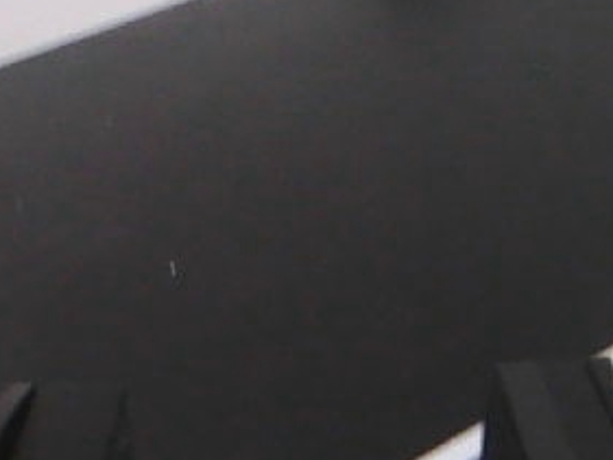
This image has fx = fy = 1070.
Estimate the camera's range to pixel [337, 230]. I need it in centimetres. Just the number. 46.3
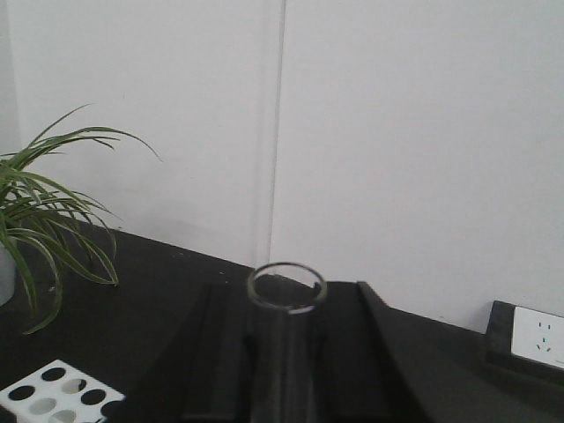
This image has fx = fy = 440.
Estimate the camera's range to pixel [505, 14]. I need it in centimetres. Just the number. 65.2
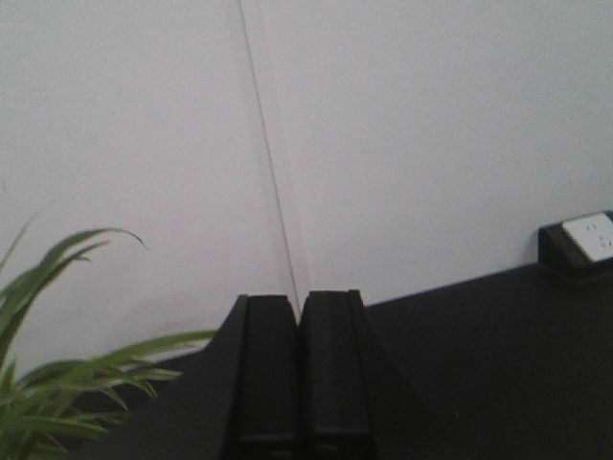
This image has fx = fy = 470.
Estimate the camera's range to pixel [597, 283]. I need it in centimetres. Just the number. 77.5
